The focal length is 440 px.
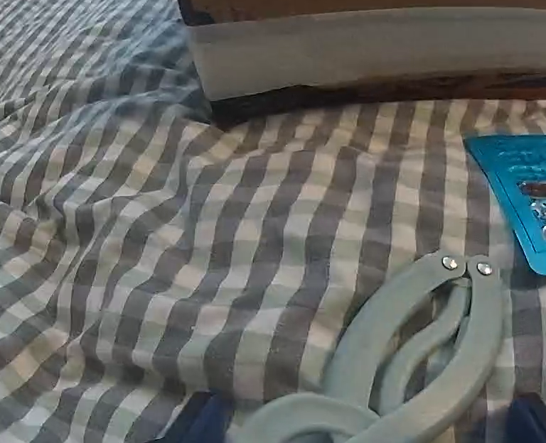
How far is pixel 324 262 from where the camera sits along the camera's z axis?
5.58 inches

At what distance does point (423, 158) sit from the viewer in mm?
176

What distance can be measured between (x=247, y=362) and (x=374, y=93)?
164 millimetres

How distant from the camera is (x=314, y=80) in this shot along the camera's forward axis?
218 millimetres

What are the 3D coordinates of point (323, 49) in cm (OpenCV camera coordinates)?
(2.1, -8.5, 20.4)

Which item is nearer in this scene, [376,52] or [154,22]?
[376,52]

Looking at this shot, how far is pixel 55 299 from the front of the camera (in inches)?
6.57

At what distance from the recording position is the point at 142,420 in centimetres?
12.1

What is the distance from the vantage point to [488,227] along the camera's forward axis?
146mm

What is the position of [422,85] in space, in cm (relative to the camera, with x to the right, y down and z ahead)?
(7.9, -7.7, 22.4)

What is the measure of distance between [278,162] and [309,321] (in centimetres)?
8.2

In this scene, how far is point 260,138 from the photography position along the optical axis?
0.720 ft

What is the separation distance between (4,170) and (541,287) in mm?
265

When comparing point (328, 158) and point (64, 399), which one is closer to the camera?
point (64, 399)

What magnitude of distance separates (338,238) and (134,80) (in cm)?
19.0

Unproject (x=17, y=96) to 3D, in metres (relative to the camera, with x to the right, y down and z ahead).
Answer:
(-0.208, -0.104, 0.298)

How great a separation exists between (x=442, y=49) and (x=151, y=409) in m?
0.210

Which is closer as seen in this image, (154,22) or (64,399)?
(64,399)

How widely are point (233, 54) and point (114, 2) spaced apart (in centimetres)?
27.9

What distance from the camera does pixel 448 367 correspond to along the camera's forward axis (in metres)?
0.104

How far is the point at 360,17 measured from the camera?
19.1 centimetres

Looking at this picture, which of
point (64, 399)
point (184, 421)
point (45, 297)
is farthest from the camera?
point (45, 297)

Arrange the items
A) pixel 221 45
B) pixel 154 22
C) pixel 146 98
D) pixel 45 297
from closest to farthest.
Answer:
1. pixel 45 297
2. pixel 221 45
3. pixel 146 98
4. pixel 154 22
